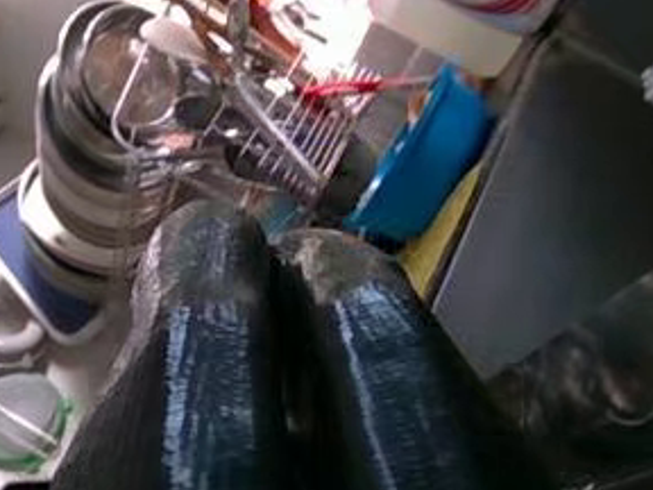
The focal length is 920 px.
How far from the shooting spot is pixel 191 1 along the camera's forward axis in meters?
0.827

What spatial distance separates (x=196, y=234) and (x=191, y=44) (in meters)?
0.804

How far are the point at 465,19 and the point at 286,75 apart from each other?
0.671 ft

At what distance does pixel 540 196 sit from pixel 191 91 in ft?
1.212

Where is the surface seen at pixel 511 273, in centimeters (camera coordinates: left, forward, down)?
(-12.5, 63.7, 1.9)

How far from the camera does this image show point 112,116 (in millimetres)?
862

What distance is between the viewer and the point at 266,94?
2.968 feet

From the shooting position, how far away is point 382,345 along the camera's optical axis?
0.227 ft

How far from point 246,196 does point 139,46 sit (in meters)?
0.191

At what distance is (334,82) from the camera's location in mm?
928

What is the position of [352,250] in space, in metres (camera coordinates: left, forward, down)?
(-0.002, 0.089, 0.001)

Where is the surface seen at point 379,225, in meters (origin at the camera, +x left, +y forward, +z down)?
(-0.041, 0.747, -0.016)

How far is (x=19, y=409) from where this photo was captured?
3.156ft

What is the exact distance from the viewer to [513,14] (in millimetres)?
756

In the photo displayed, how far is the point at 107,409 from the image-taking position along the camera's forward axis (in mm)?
64

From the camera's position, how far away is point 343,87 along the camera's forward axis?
3.009 feet

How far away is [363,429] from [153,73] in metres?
0.845

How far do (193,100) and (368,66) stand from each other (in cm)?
18.9
